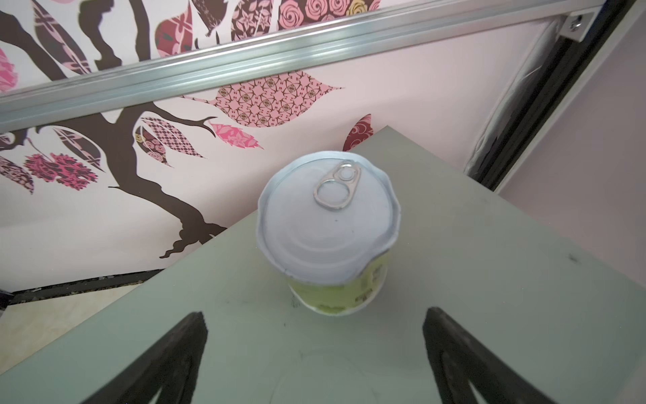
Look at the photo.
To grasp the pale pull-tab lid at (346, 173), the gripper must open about 2.0 centimeters.
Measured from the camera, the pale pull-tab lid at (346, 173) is 13.0 centimeters away.
